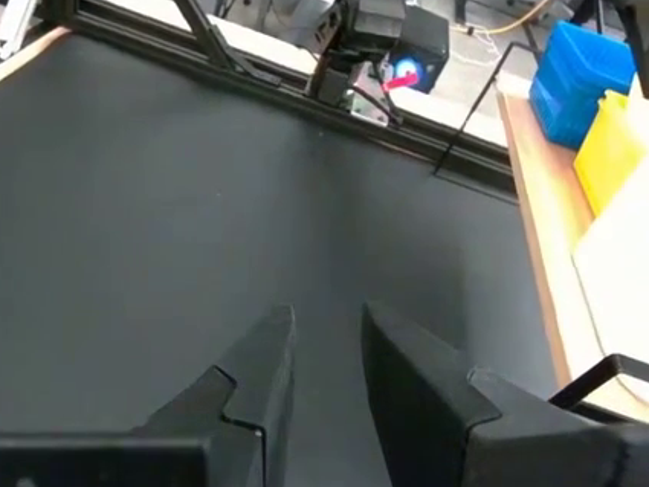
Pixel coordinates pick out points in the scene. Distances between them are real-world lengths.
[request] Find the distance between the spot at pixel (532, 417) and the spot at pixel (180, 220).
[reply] 16.6 in.
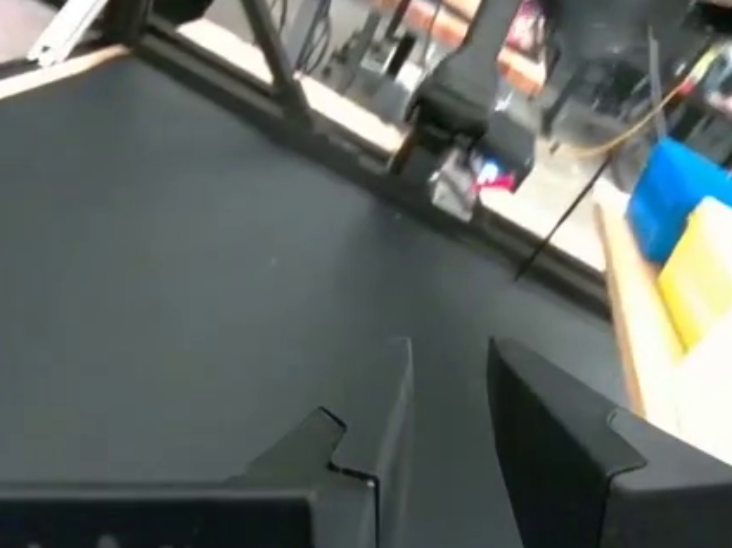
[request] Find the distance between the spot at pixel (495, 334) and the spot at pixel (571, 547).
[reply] 19.0 in.
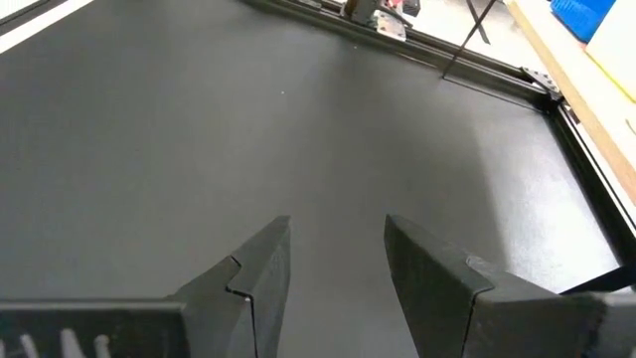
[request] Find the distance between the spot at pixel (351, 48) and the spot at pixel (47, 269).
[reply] 18.1 in.
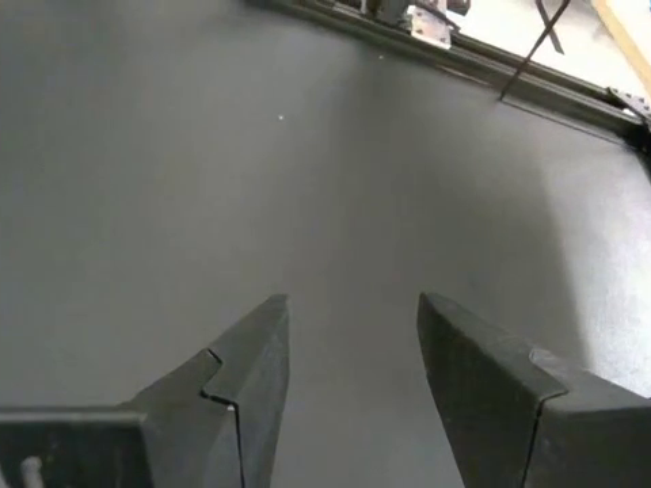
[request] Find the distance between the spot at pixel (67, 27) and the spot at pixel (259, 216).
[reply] 10.1 in.
